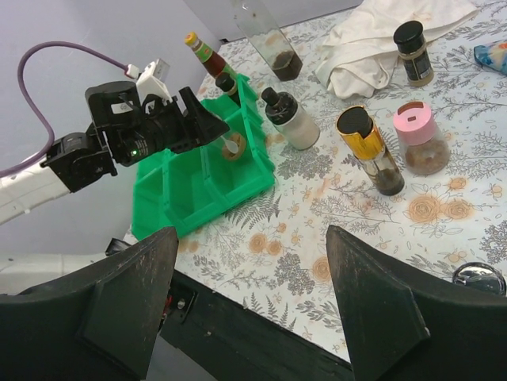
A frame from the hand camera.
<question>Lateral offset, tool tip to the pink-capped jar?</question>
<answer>0.232 m to the right</answer>
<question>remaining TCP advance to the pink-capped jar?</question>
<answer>approximately 0.233 m</answer>
